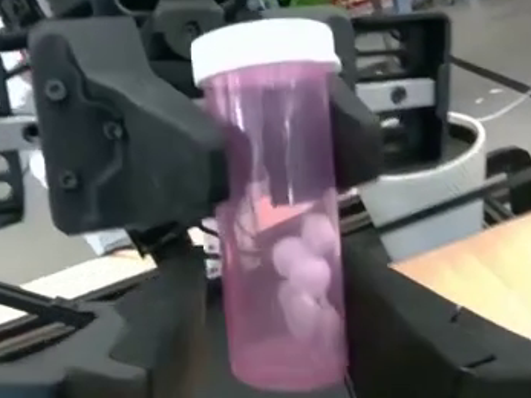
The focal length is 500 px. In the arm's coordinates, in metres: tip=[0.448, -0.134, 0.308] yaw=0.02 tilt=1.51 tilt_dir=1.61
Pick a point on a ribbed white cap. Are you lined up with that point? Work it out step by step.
Ribbed white cap: at (263, 48)
Where the gripper would land if lowered straight down: (265, 263)
Error right in the picture ≈ 0.014 m
Error up in the picture ≈ -0.003 m
Picture right, in the arm's axes = (cos(yaw), sin(yaw)) = (cos(0.02), sin(0.02)) = (1.000, 0.020)
Picture up, in the arm's axes = (-sin(yaw), cos(yaw)) = (-0.020, 1.000)
Move = error right · picture right + error up · picture up = 0.014 · (1.000, 0.020) + (-0.003) · (-0.020, 1.000) = (0.014, -0.003) m
Goal = tip + move = (0.448, -0.134) + (0.014, -0.003) = (0.462, -0.137) m
Distance to move = √(0.014² + (-0.003)²) = 0.014 m
Lined up (within 0.02 m)? 0.014 < 0.02, so yes
